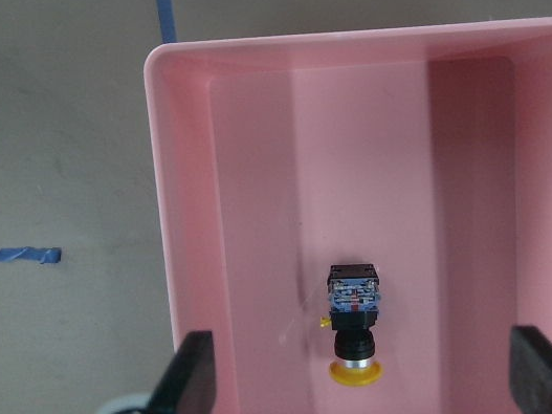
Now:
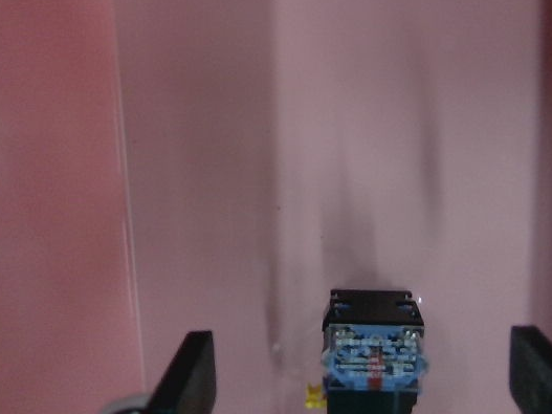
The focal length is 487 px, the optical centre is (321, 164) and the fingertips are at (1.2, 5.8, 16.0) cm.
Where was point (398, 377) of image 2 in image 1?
[366, 304]
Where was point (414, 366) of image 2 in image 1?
[373, 298]
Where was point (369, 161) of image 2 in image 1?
[347, 197]
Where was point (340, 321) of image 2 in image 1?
[336, 278]
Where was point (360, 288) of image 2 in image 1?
[346, 264]
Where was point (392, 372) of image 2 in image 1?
[362, 302]
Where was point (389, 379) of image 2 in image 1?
[361, 305]
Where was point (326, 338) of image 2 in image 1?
[329, 288]
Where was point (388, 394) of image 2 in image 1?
[361, 313]
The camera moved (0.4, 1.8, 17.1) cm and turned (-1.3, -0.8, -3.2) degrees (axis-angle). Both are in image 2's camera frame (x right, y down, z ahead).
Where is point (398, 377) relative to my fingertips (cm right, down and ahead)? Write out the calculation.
Same point in image 1: (366, 304)
Lens distortion: small
Corrected for the turn = (366, 304) rotated by (1.3, 0.8, 3.2) degrees = (365, 295)
Shift in y = 295 - 377 = -82 px
Pixels from centre = 295 - 164 = 131 px
Depth = (focal length * move down - pixels from centre * move ahead) / shift = (487 * 1.8 - 131 * 17.1) / (-82) = (876.6 - 2240.1) / (-82) = -1363.5 / (-82) = 16.6 cm
Right of the camera = (x - centre x) * depth / focal length = (398 - 321) * 16.6 / 487 = 2.6 cm
Down from the camera = (y - centre y) * depth / focal length = (377 - 164) * 16.6 / 487 = 7.3 cm
Offset = (right, down, depth) - fingertips = (2.6, 7.3, 16.6) - (1.2, 5.8, 16.0) = (1.4, 1.5, 0.6) cm
Would the fingertips close on that exact spot? maybe
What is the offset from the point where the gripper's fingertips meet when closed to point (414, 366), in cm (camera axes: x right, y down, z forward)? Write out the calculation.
Same point in image 1: (373, 298)
Lens distortion: small
Corrected for the turn = (373, 298) rotated by (1.3, 0.8, 3.2) degrees = (372, 289)
Shift in y = 289 - 366 = -77 px
Pixels from centre = 289 - 164 = 125 px
Depth = (focal length * move down - pixels from centre * move ahead) / shift = (487 * 1.8 - 125 * 17.1) / (-77) = (876.6 - 2137.5) / (-77) = -1260.9 / (-77) = 16.4 cm
Right of the camera = (x - centre x) * depth / focal length = (414 - 321) * 16.4 / 487 = 3.1 cm
Down from the camera = (y - centre y) * depth / focal length = (366 - 164) * 16.4 / 487 = 6.8 cm
Offset = (right, down, depth) - fingertips = (3.1, 6.8, 16.4) - (1.2, 5.8, 16.0) = (1.9, 1.0, 0.4) cm
Would the fingertips close on that exact spot? maybe
